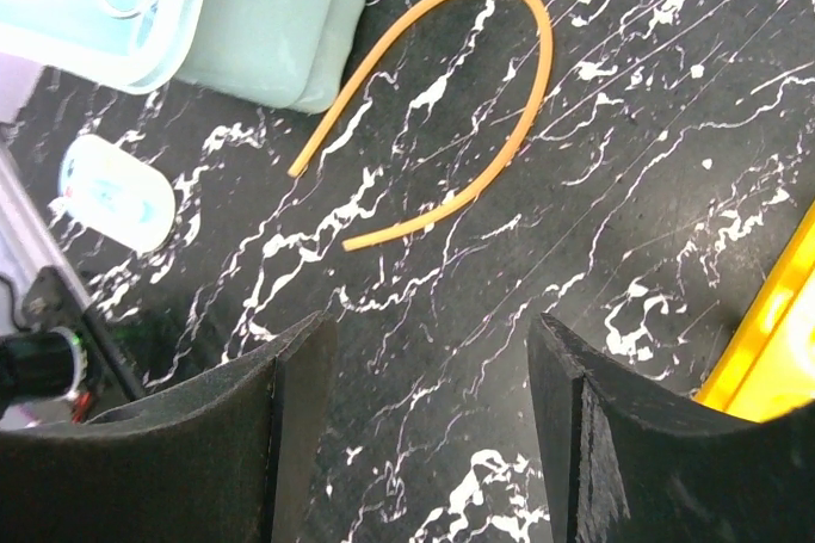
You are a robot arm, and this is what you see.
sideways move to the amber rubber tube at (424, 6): Left 0.9 cm
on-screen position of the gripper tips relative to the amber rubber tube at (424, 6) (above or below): Below
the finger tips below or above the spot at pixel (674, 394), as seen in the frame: Above
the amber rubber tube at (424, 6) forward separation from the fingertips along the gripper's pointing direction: 25.6 cm
